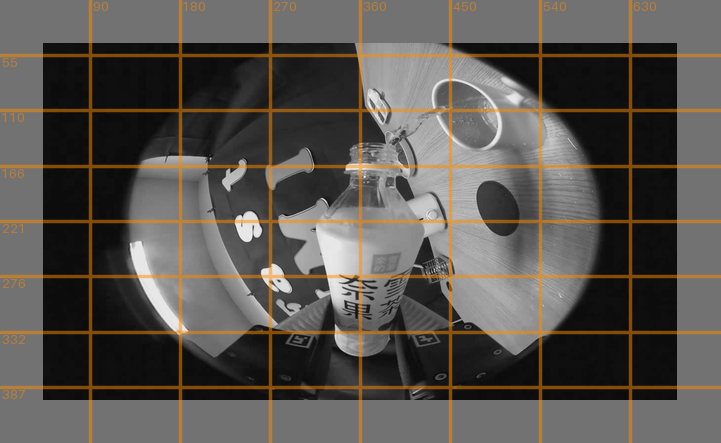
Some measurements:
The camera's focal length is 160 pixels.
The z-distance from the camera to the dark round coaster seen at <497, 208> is 19 cm.
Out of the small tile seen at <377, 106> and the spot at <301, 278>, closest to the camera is the small tile seen at <377, 106>.
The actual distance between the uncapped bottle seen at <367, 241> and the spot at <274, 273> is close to 106 cm.
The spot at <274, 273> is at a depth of 89 cm.
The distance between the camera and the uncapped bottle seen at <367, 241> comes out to 7 cm.
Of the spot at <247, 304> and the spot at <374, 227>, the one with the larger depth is the spot at <247, 304>.
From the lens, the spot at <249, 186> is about 79 cm away.
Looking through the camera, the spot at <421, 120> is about 28 cm away.
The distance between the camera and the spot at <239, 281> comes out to 111 cm.
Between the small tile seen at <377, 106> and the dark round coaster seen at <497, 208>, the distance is 48 cm.
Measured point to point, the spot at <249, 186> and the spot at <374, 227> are 105 cm apart.
